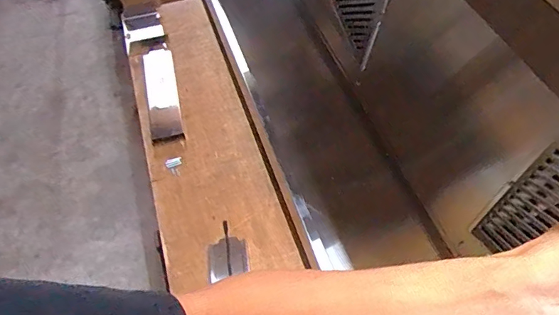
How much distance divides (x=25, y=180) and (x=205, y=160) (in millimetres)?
1191

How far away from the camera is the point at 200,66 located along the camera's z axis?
1.152 metres

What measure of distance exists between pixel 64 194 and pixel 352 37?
1.336 m

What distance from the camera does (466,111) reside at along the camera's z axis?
1.451 metres

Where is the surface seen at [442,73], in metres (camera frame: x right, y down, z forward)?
(0.507, -0.260, 1.400)

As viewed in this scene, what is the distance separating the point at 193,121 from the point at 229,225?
29.0 cm

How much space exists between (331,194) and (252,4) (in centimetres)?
74.2

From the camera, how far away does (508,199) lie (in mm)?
657

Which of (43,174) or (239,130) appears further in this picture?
(43,174)

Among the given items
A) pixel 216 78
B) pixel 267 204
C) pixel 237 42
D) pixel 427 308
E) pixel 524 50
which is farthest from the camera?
pixel 237 42

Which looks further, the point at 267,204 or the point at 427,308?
the point at 267,204

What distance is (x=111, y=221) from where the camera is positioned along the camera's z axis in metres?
1.728

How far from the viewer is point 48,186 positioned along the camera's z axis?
1793mm

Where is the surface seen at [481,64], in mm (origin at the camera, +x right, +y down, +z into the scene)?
(612, -281, 1362)

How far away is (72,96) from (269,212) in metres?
1.582

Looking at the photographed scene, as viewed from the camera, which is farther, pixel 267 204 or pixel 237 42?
pixel 237 42

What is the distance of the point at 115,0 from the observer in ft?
7.228

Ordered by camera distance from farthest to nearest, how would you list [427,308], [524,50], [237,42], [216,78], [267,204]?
[237,42], [524,50], [216,78], [267,204], [427,308]

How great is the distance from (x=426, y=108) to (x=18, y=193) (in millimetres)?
1558

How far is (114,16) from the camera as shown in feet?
7.347

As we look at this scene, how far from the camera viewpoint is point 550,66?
1355 millimetres

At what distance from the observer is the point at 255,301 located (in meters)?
0.362

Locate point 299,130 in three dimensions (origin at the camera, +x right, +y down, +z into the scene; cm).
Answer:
(6.5, -8.9, 150.1)
